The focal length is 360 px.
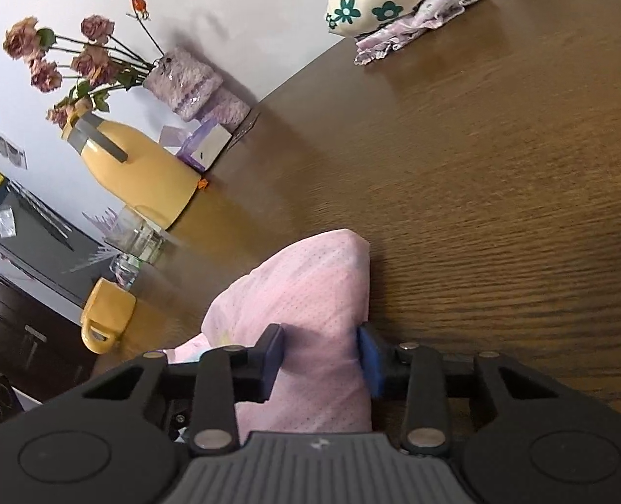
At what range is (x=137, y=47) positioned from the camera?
0.724 metres

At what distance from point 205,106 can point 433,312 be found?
0.723 meters

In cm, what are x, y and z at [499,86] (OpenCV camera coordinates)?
(11.8, -10.4, 19.1)

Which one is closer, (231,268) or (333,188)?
(333,188)

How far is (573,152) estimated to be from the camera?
0.425 ft

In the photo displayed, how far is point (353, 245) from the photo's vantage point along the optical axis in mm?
162

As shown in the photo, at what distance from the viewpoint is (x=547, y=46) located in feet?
0.568

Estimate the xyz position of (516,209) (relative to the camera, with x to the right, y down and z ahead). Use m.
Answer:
(0.090, -0.018, 0.142)

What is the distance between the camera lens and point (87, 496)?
0.037m

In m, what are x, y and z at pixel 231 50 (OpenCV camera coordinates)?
(-0.172, -0.428, 0.682)

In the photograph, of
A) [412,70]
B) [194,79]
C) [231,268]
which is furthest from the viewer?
[194,79]

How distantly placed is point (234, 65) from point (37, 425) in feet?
2.658

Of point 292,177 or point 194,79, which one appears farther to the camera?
point 194,79

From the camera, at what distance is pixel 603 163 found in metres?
0.114

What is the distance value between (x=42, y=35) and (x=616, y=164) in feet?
2.524

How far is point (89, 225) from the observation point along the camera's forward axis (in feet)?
7.420

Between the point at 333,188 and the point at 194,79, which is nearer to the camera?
the point at 333,188

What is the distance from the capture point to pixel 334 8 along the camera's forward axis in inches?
13.07

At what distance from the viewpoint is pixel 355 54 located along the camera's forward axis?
45.3 cm

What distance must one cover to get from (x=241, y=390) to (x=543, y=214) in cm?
13.2

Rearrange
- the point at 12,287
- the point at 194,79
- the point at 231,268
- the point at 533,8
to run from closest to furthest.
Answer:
the point at 533,8 → the point at 231,268 → the point at 194,79 → the point at 12,287

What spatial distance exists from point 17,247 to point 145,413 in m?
3.102

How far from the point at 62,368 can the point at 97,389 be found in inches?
185.06
